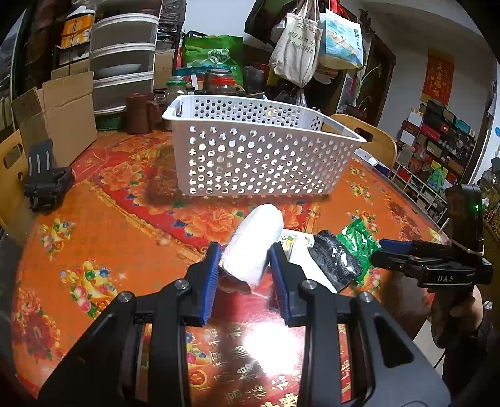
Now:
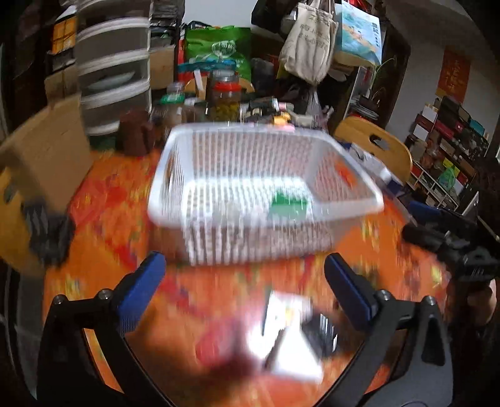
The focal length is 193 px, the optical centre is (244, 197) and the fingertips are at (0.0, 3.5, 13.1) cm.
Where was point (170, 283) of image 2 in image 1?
[166, 217]
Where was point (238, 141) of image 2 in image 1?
[235, 106]
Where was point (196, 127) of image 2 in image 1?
[199, 94]
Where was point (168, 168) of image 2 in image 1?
[177, 111]
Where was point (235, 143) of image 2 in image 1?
[232, 109]
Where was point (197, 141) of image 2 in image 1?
[200, 104]
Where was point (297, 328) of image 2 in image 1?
[305, 251]
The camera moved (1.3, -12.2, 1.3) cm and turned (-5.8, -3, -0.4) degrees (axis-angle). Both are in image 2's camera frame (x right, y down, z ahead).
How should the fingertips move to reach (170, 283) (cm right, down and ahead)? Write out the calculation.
In image 1: (166, 217)
Lens distortion: too large to triangulate
Depth by eye ≈ 23.8 cm
Right of the camera ≈ -10.5 cm
Down from the camera ≈ 12.2 cm
Offset = (right, down, depth) - fingertips = (-10.5, 12.2, 23.8) - (0.0, 3.5, 13.1) = (-10.5, 8.7, 10.7) cm
Would closing now pinch that exact spot? no
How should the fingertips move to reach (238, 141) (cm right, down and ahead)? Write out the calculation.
In image 1: (235, 106)
Lens distortion: too large to triangulate
Depth by eye ≈ 34.8 cm
Right of the camera ≈ -1.2 cm
Down from the camera ≈ -10.3 cm
Offset = (right, down, depth) - fingertips = (-1.2, -10.3, 34.8) - (0.0, 3.5, 13.1) = (-1.2, -13.8, 21.7) cm
Would closing now pinch that exact spot? no
